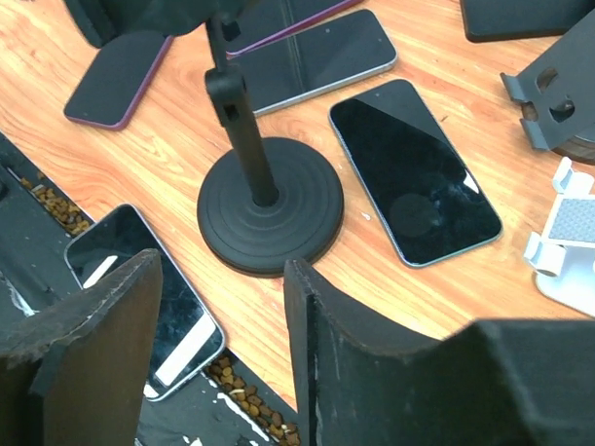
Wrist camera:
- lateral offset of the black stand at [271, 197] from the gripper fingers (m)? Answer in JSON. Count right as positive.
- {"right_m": 0.030}
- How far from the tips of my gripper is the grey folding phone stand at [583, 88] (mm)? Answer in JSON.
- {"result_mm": 274}
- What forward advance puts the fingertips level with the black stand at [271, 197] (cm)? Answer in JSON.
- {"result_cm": 11.7}
